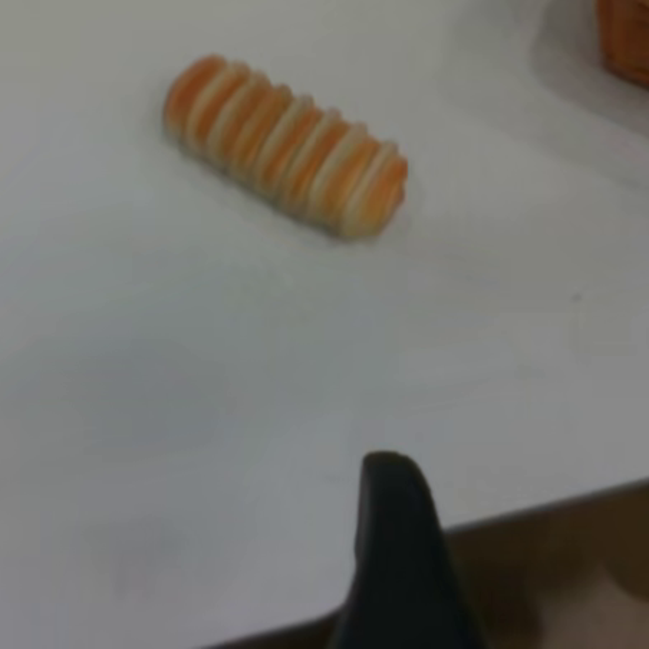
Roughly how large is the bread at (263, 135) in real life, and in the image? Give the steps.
Actual size ~ 13.4 cm
Edges: (171, 87), (397, 206)
Apparent size = sqrt((397 - 171)**2 + (206 - 87)**2) = 255 px
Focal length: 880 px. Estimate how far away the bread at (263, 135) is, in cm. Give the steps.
Distance from the camera = focal length * actual size / apparent size = 880 * 13.4 / 255 = 46.2 cm
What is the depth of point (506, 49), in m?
0.549
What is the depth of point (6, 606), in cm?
36.4
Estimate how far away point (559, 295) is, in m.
0.460
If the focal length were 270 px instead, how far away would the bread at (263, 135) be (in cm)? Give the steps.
Distance from the camera = focal length * actual size / apparent size = 270 * 13.4 / 255 = 14.2 cm
